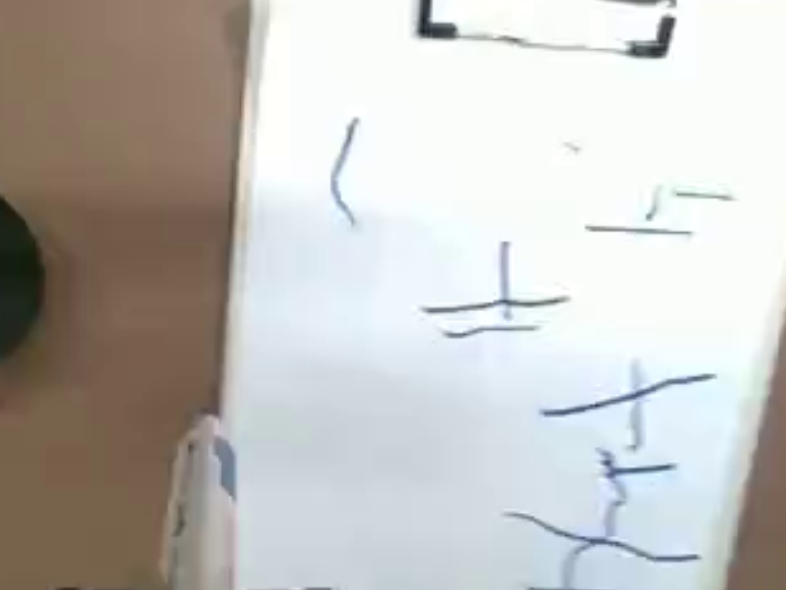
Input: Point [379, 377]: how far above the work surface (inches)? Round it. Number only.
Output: 0
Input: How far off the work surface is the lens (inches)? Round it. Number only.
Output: 16
